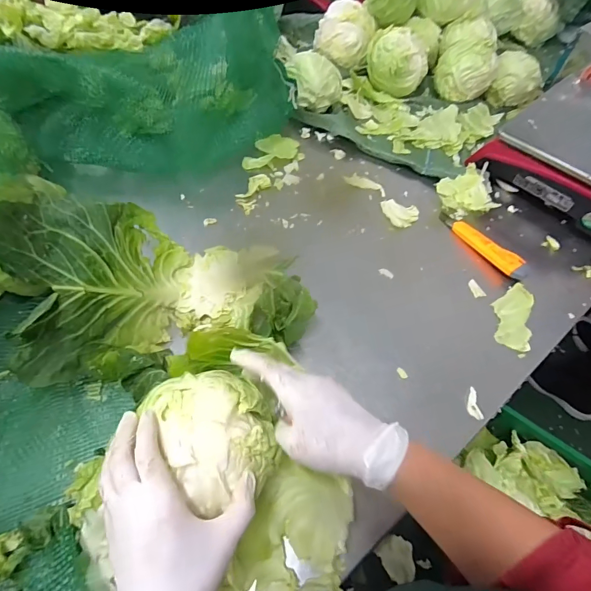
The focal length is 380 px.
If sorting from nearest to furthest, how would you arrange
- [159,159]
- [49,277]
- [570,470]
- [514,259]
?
[49,277] → [514,259] → [159,159] → [570,470]

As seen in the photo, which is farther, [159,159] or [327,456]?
[159,159]

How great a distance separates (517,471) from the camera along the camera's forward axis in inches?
31.24

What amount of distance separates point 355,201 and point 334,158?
0.435 ft

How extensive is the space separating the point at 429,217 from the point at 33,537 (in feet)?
2.285

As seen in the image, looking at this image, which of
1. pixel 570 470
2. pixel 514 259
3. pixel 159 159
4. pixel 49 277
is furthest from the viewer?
pixel 570 470

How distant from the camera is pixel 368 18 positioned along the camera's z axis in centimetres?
86.4

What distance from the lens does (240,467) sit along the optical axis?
0.330 m

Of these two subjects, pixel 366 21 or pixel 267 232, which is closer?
pixel 267 232

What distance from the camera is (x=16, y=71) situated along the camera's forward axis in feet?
2.202

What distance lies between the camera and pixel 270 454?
0.354m

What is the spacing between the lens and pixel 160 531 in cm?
27.2

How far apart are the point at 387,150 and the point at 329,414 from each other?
0.614 metres

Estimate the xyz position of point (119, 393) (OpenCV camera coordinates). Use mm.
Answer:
(-221, 124, 480)

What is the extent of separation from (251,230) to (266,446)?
38.9 cm

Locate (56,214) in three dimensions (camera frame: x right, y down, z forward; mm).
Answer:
(-293, -99, 467)

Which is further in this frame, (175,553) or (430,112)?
(430,112)

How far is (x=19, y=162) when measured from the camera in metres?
0.513

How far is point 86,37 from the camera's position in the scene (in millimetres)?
791

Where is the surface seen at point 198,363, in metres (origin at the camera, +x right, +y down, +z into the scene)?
(-0.114, 0.080, 0.448)

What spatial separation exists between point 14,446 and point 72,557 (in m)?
0.148

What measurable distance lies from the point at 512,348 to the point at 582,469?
18.73 inches

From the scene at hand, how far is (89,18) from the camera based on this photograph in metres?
0.808
